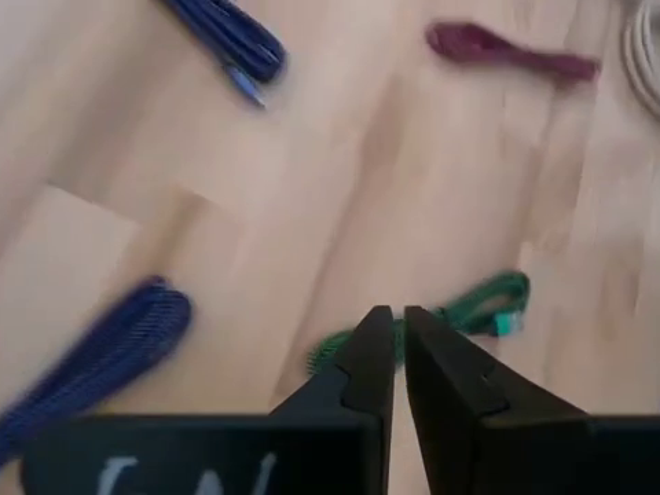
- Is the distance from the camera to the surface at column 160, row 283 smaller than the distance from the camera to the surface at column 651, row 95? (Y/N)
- Y
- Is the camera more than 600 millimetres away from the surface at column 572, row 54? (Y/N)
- N
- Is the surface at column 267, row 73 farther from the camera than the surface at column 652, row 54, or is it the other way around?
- the surface at column 652, row 54
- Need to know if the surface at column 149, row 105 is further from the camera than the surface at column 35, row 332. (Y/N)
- Y
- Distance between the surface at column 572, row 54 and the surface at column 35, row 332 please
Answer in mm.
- ~416 millimetres
